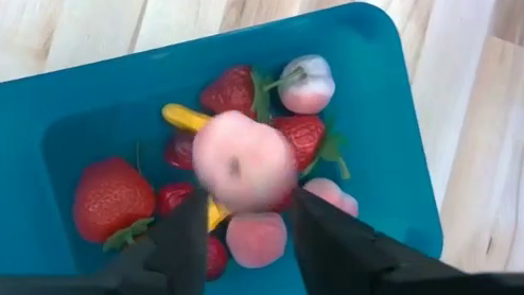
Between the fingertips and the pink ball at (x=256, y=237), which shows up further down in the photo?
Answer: The pink ball at (x=256, y=237) is further down in the photo.
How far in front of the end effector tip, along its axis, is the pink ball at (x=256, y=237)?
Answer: Around 6 cm forward.
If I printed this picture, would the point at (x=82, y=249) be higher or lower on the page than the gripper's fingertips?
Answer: The point at (x=82, y=249) is lower in the picture.
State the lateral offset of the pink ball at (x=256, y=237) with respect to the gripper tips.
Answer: From here, 1 cm to the right.
